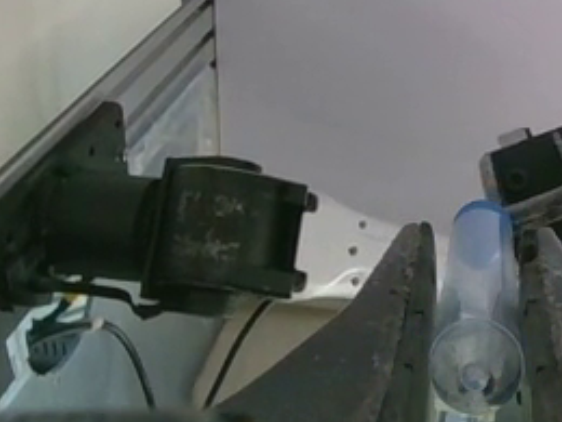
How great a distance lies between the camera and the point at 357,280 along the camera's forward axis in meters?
0.559

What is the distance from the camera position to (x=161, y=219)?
0.525m

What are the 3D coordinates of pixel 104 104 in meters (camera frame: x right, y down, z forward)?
(-0.111, -0.071, 0.644)

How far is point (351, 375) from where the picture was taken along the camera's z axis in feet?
0.287

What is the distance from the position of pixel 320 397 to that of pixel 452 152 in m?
0.788

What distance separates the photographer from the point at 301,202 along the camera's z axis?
53.3 cm

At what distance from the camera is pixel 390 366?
0.089 meters

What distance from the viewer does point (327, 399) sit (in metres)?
0.082

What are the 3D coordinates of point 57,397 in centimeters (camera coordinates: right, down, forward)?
(-13.6, 11.7, 64.8)

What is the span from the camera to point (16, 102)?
55.3 centimetres

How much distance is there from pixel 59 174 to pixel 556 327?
1.659ft

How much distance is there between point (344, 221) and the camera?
1.847ft

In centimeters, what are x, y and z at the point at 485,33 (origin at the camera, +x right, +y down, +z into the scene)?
(17.7, -15.3, 78.2)

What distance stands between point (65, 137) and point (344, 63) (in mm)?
308

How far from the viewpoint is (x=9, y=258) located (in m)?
0.549

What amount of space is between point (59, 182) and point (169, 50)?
217mm
